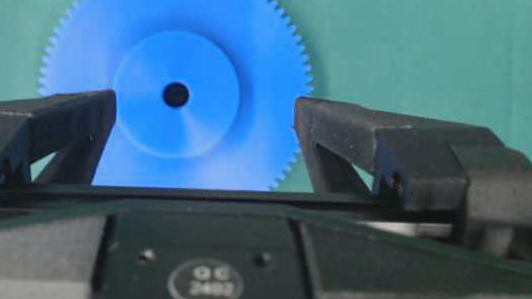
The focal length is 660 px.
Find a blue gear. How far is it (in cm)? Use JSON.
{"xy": [198, 54], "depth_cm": 27.5}
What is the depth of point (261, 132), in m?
0.286
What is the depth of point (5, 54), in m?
0.295
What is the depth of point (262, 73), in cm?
28.3
